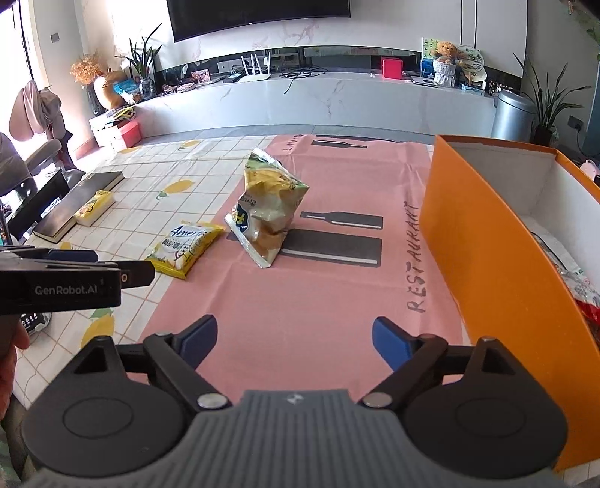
**Find which of the surface at x=466, y=105 and the surface at x=252, y=91 lies farther from the camera.**
the surface at x=252, y=91

**Could you figure out which of the surface at x=222, y=140 and the surface at x=123, y=236 is farther away?**
the surface at x=222, y=140

**How much extra depth does the surface at x=258, y=42 have over the surface at x=107, y=340?**
4.6 ft

**How much distance separates the camera from the surface at x=190, y=119?**
5.7 ft

